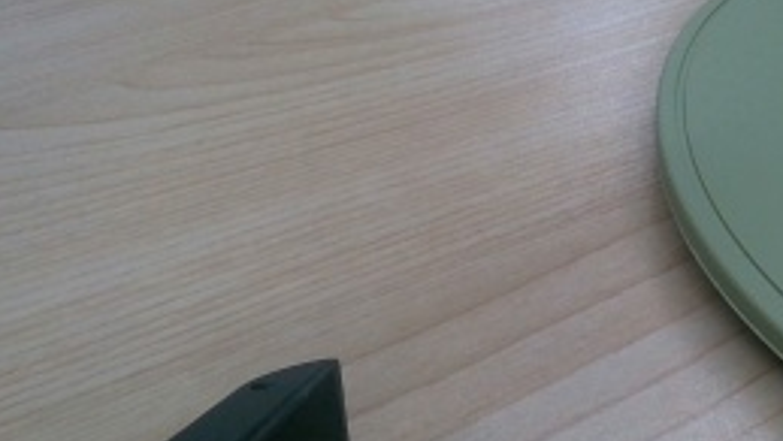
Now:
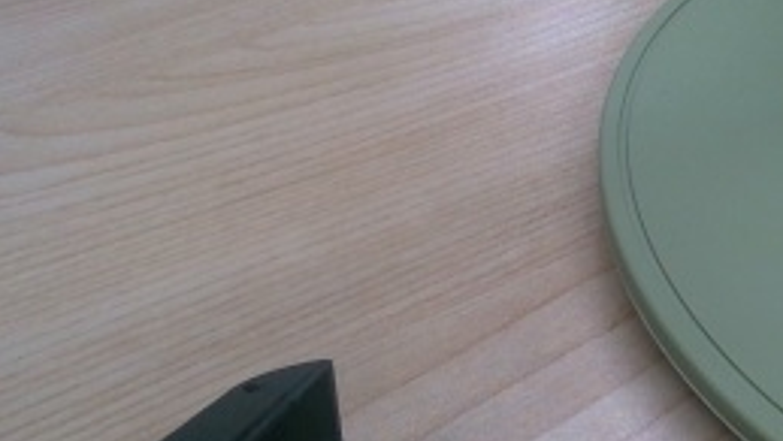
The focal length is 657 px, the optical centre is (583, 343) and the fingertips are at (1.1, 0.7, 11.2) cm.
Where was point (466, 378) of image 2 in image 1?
[527, 308]
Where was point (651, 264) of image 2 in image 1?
[710, 214]
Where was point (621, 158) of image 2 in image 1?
[679, 122]
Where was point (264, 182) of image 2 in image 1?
[348, 133]
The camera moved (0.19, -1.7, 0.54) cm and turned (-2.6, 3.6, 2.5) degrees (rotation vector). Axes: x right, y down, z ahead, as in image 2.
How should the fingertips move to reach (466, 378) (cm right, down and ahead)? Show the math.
In image 1: (527, 308)
Lens distortion: small
Without the rotation = (527, 308) rotated by (2.6, -3.6, -2.5) degrees = (483, 281)
Parallax in y = 281 - 378 = -97 px
Pixels from centre = 281 - 343 = -62 px
Depth = (focal length * move down - pixels from centre * move ahead) / parallax = (657 * (-1.7) - (-62) * 0.54) / (-97) = (-1116.9 - (-33.48)) / (-97) = -1083.42 / (-97) = 11.2 cm
Right of the camera = (x - centre x) * depth / focal length = (466 - 583) * 11.2 / 657 = -2.0 cm
Down from the camera = (y - centre y) * depth / focal length = (378 - 343) * 11.2 / 657 = 0.6 cm
From the fingertips = (right, down, depth) - fingertips = (-2.0, 0.6, 11.2) - (1.1, 0.7, 11.2) = (-3.1, -0.1, 0.0) cm
Between the fingers? maybe
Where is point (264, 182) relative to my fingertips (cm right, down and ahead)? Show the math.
In image 1: (348, 133)
Lens distortion: small
Without the rotation = (348, 133) rotated by (2.6, -3.6, -2.5) degrees = (286, 106)
Parallax in y = 106 - 182 = -76 px
Pixels from centre = 106 - 343 = -237 px
Depth = (focal length * move down - pixels from centre * move ahead) / parallax = (657 * (-1.7) - (-237) * 0.54) / (-76) = (-1116.9 - (-127.98)) / (-76) = -988.92 / (-76) = 13.0 cm
Right of the camera = (x - centre x) * depth / focal length = (264 - 583) * 13.0 / 657 = -6.3 cm
Down from the camera = (y - centre y) * depth / focal length = (182 - 343) * 13.0 / 657 = -3.2 cm
From the fingertips = (right, down, depth) - fingertips = (-6.3, -3.2, 13.0) - (1.1, 0.7, 11.2) = (-7.4, -3.9, 1.8) cm
Between the fingers? no
